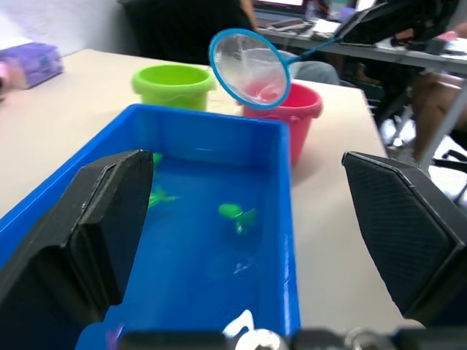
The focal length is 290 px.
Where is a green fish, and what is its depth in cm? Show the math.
Position in the image: (232, 211)
Endpoints: (222, 215), (253, 223)
Apparent span = √((253 − 222)² + (223 − 215)²) = 32 px
Physical span ≈ 3.1 cm
Distance from the camera = focal length × physical span ÷ apparent span = 290 × 3.1 ÷ 32 = 28.1 cm
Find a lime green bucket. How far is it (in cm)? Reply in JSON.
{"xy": [176, 78], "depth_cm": 44.9}
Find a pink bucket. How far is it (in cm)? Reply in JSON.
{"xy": [297, 113], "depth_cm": 32.6}
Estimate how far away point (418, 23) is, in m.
0.271
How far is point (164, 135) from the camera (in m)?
0.354
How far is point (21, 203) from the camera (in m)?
0.196
